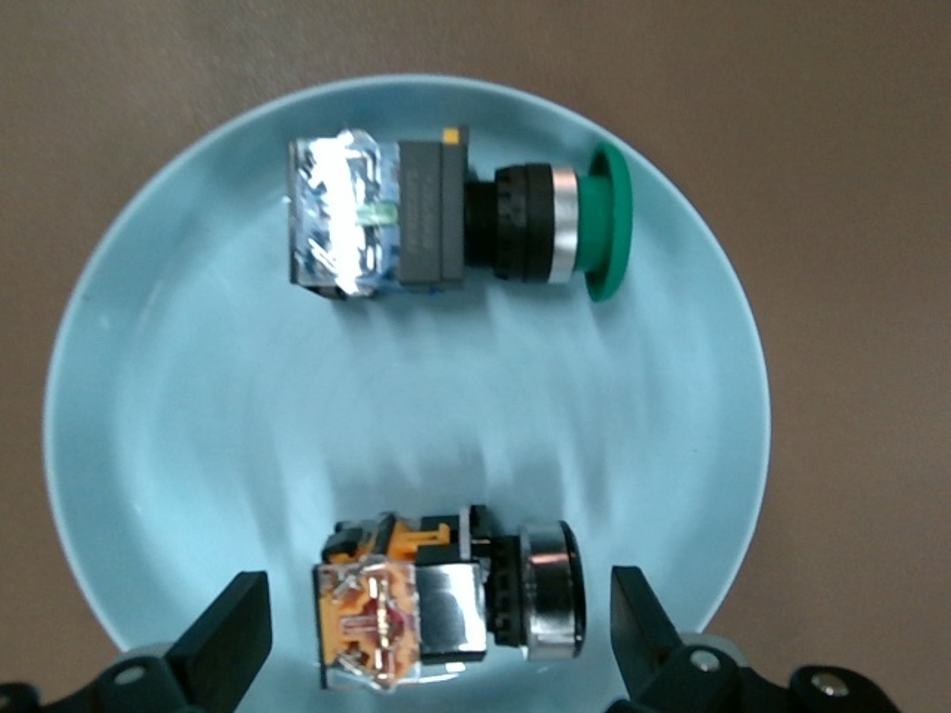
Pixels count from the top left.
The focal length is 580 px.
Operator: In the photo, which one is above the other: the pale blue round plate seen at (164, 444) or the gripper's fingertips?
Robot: The pale blue round plate seen at (164, 444) appears above the gripper's fingertips in the photo.
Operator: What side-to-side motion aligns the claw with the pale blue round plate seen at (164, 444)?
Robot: Should be 7.8 centimetres to the left.
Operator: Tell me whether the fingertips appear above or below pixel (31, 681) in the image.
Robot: In the image, the fingertips are above pixel (31, 681).
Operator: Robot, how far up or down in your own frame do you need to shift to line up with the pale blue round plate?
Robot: You need 4.0 centimetres up.
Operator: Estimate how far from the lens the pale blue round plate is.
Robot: The pale blue round plate sits about 15.9 centimetres away.
